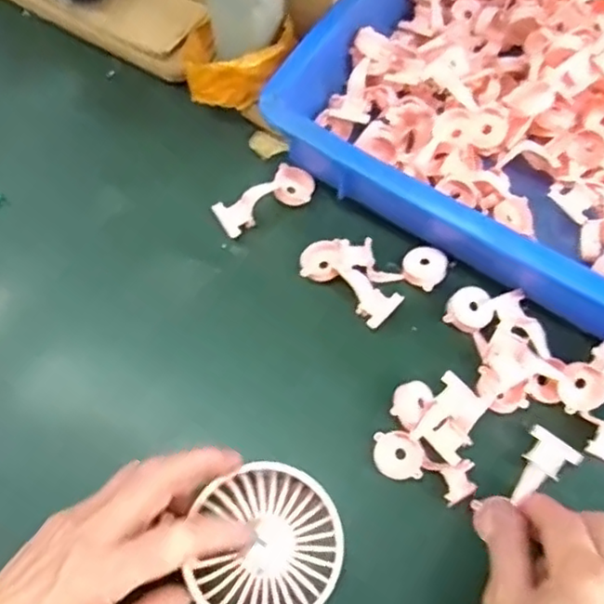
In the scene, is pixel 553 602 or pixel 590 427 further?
pixel 590 427

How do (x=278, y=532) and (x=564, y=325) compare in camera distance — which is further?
(x=564, y=325)

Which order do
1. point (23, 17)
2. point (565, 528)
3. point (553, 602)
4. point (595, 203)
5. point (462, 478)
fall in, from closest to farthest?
point (553, 602) < point (565, 528) < point (462, 478) < point (595, 203) < point (23, 17)

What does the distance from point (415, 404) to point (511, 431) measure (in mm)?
69

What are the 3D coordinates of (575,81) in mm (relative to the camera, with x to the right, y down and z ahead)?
(181, -146, 420)

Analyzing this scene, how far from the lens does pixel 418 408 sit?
39.3 cm

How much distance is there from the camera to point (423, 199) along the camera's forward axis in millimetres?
401

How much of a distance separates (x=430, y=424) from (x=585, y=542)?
10.4 cm

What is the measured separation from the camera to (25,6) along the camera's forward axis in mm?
538

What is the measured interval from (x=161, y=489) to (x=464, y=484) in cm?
17.8

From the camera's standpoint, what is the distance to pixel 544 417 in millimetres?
402

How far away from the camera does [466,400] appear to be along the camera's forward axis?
0.40 meters

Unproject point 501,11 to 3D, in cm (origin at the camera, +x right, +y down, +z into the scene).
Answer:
(15.9, -23.2, 50.7)

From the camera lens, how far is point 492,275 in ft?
1.47

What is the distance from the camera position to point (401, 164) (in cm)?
44.5

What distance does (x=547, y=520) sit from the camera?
342 mm

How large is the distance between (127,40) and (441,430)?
381 millimetres

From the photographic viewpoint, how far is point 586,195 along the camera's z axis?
1.408ft

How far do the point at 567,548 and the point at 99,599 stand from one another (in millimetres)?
231

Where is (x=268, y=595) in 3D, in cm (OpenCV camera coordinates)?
(-2.0, 17.0, 36.9)

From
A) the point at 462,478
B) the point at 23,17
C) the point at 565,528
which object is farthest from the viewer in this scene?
the point at 23,17

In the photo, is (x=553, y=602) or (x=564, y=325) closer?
(x=553, y=602)

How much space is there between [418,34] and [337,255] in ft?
0.65
